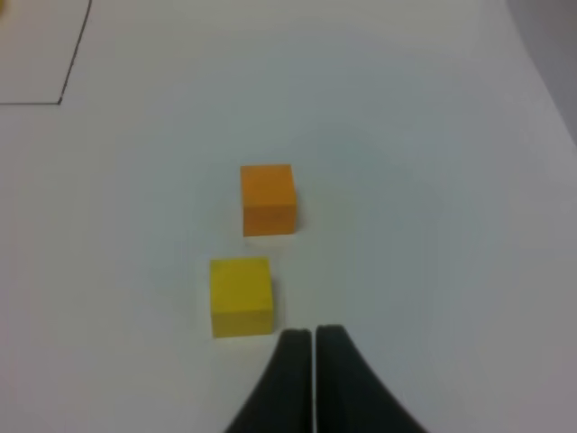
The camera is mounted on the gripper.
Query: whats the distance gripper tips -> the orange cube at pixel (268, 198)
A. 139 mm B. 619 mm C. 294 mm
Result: C.
